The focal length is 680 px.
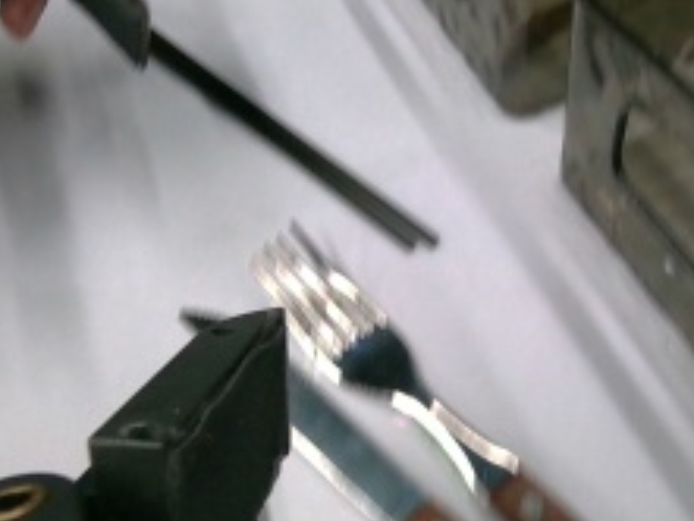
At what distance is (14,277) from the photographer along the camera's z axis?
0.262 metres

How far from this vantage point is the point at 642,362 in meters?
0.191

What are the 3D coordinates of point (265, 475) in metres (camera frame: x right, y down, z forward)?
(-0.010, 0.028, 0.088)

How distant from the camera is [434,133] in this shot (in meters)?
0.266

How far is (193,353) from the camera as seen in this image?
8.6 cm

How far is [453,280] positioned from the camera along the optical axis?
0.222 metres

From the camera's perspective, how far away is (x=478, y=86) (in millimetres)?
277

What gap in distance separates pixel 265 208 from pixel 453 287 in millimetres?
79

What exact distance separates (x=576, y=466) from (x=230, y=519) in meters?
0.128

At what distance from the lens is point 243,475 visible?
81 millimetres

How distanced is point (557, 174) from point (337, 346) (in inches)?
3.99

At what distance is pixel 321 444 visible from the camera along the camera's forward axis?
7.69 inches

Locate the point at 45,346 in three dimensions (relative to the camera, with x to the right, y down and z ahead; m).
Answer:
(-0.098, 0.029, 0.240)

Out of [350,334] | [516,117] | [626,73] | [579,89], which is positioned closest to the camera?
[626,73]

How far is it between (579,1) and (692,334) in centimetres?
9.8

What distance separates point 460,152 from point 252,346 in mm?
185

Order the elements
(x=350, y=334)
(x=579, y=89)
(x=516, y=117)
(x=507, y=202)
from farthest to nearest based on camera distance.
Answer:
(x=516, y=117), (x=507, y=202), (x=350, y=334), (x=579, y=89)

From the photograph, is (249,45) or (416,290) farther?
(249,45)

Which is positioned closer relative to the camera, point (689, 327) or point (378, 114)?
point (689, 327)

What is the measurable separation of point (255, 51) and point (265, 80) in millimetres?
21

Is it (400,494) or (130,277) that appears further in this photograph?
(130,277)

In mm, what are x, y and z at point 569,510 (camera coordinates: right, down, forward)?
(59, 66, 170)

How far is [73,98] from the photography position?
31.9 cm
